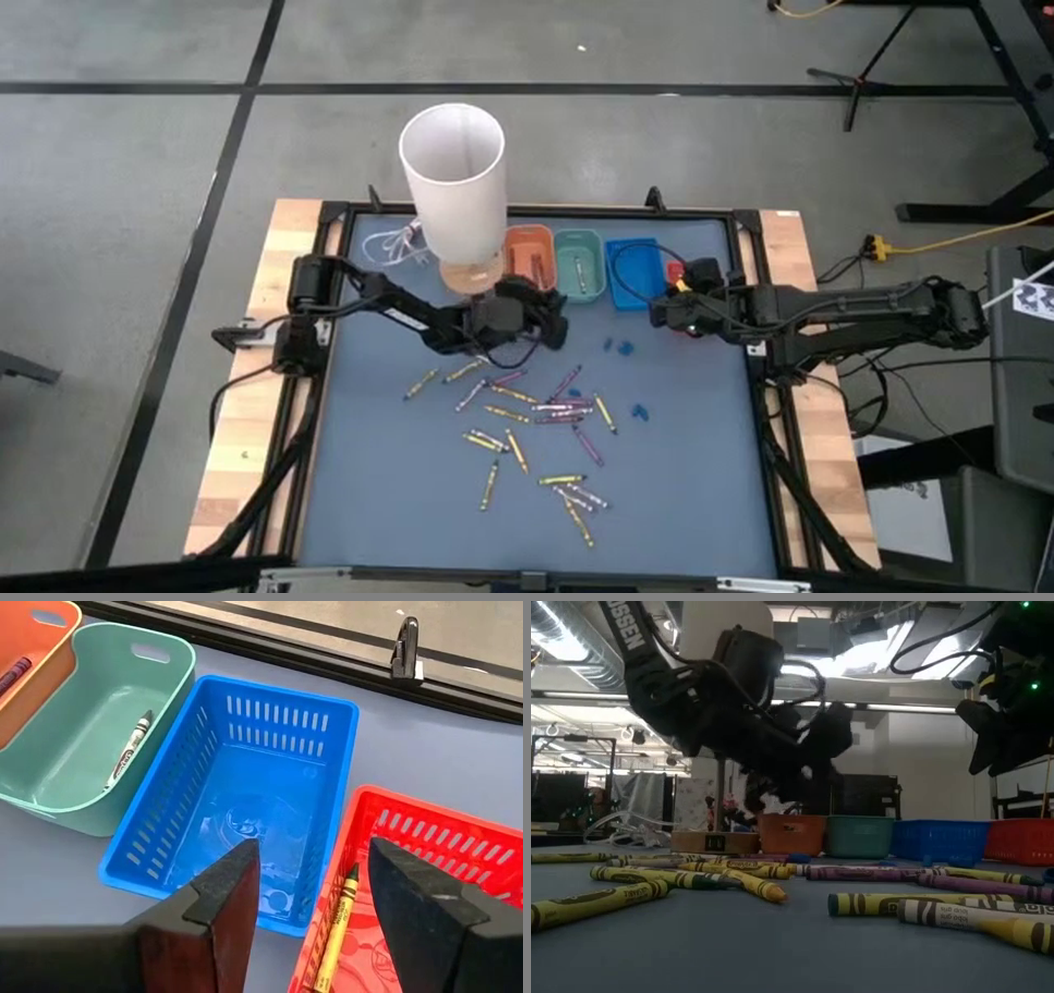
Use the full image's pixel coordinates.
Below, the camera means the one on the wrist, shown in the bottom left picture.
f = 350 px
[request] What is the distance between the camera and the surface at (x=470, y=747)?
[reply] ~0.277 meters
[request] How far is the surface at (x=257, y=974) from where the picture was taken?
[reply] ~0.204 meters
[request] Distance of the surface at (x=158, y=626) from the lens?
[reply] ~0.361 meters
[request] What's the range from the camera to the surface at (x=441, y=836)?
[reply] ~0.202 meters
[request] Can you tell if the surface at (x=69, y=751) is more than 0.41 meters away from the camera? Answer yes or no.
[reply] no
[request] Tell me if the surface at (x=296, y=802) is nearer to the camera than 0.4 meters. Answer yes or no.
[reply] yes
